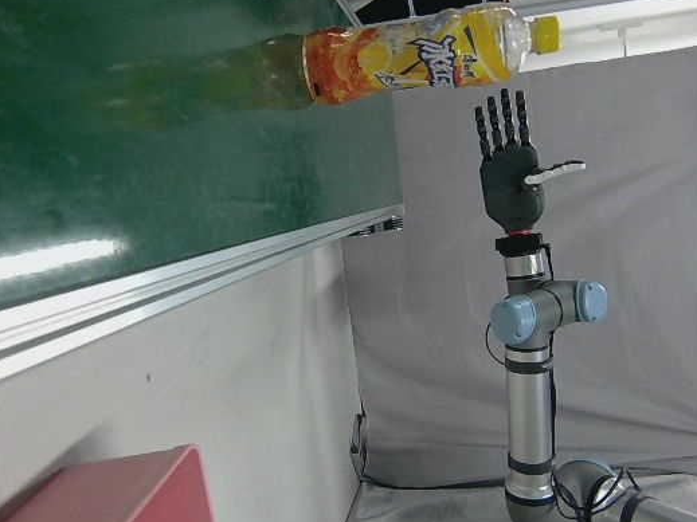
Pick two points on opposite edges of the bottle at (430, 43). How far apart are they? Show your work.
Actual size ≈ 5.8 cm
Edges: (426, 16), (438, 87)
Size in pixels = √((438 - 426)² + (87 - 16)²) = 72 px
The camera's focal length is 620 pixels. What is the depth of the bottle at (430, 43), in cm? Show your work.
Depth = focal length · actual size / size in pixels = 620 · 5.8 / 72 = 49.9 cm
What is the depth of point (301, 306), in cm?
115.8
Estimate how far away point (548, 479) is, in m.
1.076
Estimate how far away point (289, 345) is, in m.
1.062
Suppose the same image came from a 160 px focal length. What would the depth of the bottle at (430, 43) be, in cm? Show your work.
Depth = focal length · actual size / size in pixels = 160 · 5.8 / 72 = 12.9 cm
